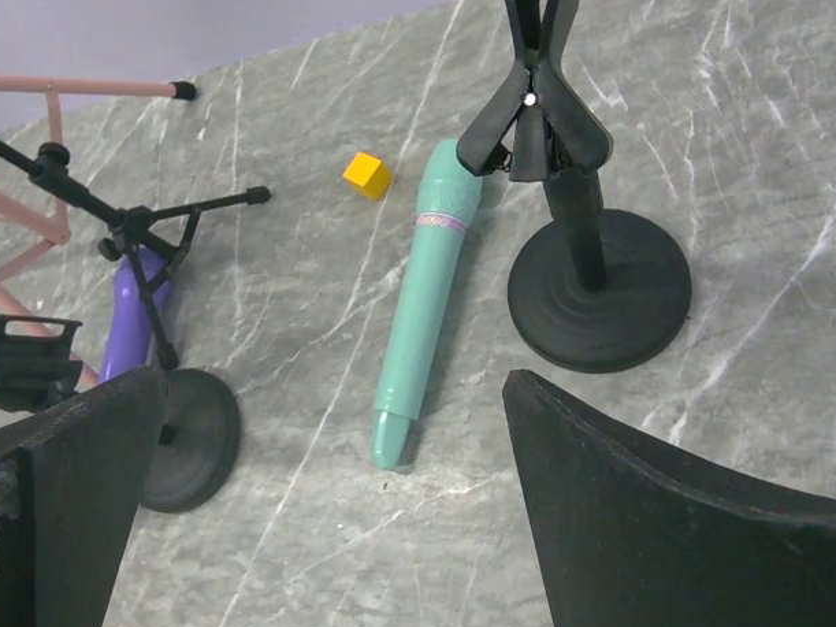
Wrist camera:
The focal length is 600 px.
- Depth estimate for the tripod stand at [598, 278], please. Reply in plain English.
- Around 35.8 centimeters.
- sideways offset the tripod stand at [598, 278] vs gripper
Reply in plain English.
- 15.3 centimeters right.
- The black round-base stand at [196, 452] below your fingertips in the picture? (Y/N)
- Y.
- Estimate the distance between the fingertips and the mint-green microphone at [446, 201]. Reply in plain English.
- The mint-green microphone at [446, 201] is 28.7 centimeters away.
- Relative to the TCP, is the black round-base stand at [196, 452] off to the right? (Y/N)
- N
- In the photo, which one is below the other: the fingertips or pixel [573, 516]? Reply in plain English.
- In the photo, pixel [573, 516] is below the fingertips.
